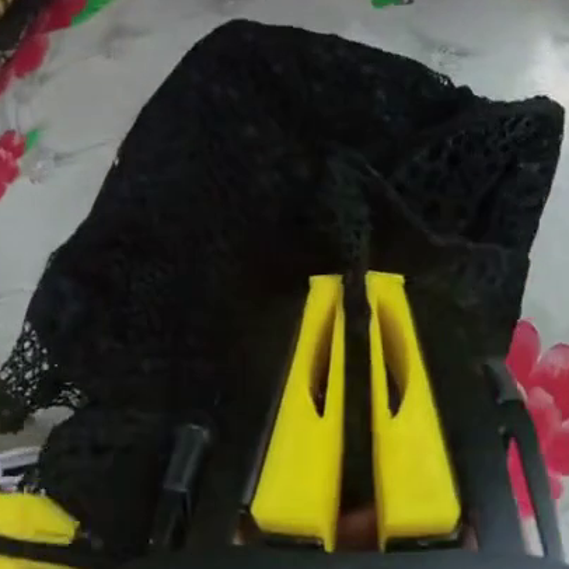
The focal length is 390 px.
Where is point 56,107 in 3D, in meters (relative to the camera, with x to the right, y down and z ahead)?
(-0.257, -0.192, 0.379)

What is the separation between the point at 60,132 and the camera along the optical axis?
36.9 cm

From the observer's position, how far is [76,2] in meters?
0.414

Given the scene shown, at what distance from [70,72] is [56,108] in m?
0.049

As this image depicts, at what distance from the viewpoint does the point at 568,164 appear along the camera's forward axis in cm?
25.2

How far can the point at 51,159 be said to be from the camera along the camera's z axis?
1.199 ft

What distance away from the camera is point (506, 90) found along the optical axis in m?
0.277

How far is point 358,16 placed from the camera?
32.2cm

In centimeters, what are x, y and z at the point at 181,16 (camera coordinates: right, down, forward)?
(-11.9, -28.5, 36.6)

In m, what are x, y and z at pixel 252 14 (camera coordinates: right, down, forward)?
(-0.039, -0.269, 0.346)

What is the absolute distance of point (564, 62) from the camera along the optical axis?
0.269 metres

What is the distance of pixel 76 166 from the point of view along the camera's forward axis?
13.98 inches

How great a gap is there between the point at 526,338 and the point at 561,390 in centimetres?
4.7

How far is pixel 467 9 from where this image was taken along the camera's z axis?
30.0 centimetres
